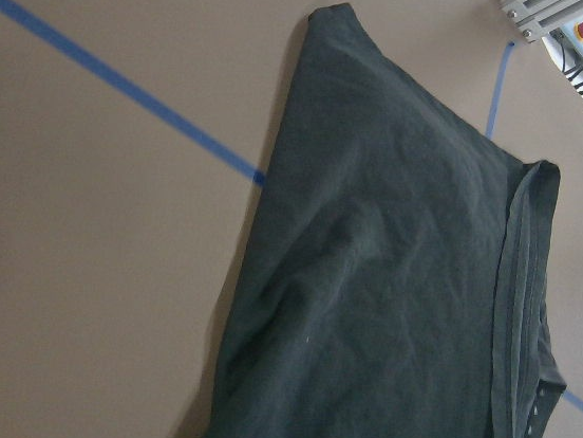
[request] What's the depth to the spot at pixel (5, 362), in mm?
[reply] 228
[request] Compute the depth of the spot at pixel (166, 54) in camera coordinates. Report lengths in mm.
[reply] 306
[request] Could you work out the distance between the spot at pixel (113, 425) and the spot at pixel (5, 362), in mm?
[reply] 60
